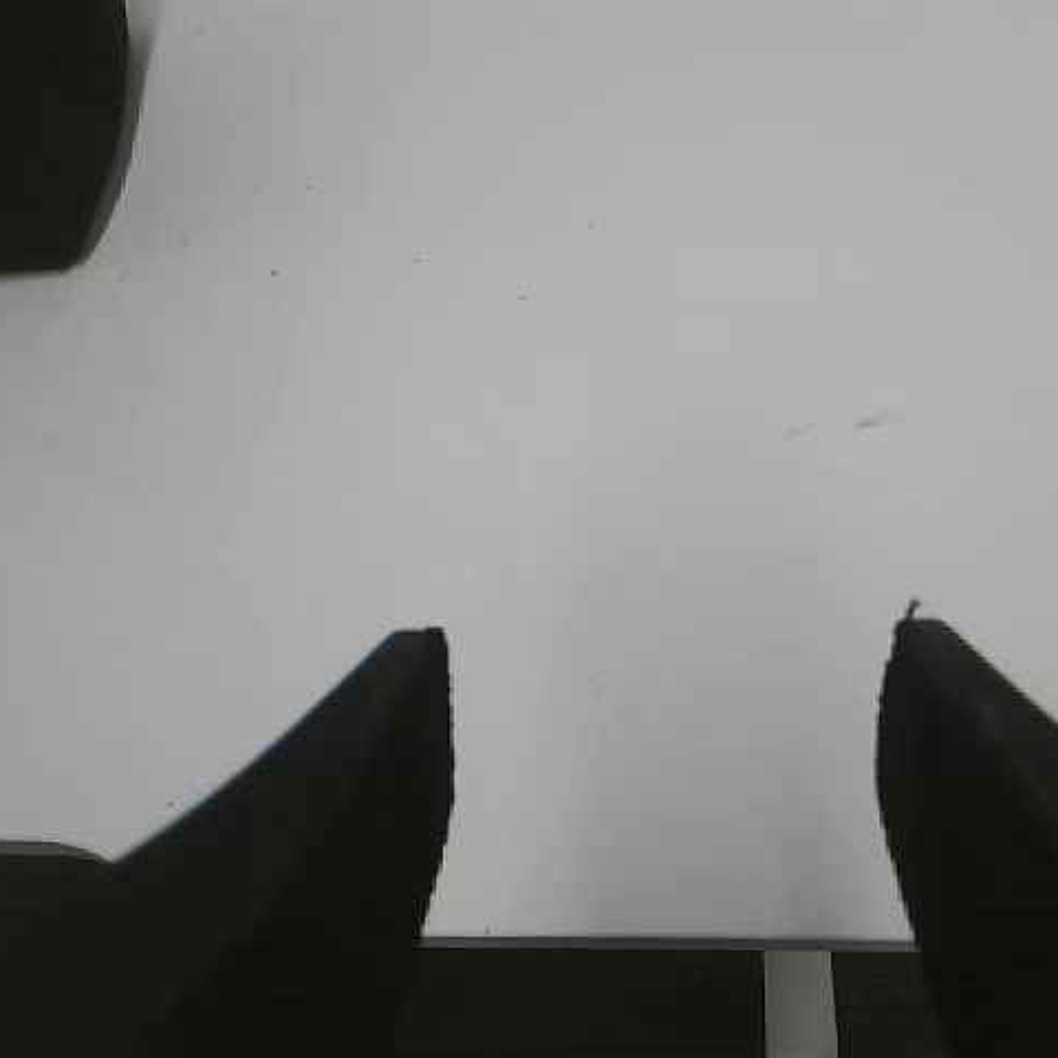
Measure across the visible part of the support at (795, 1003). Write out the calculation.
Real size ≈ 1.9 cm
Edges: (766, 1004), (835, 1003)
Size in pixels = sqrt((835 - 766)^2 + (1004 - 1003)^2) = 69 px
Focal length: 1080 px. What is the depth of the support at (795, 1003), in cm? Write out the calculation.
Distance from the camera = focal length * real size / size in pixels = 1080 * 1.9 / 69 = 29.7 cm
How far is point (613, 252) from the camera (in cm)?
43.2
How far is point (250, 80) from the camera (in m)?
0.473
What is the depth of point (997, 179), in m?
0.463
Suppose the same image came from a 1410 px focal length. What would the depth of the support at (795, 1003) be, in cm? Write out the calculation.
Distance from the camera = focal length * real size / size in pixels = 1410 * 1.9 / 69 = 38.8 cm
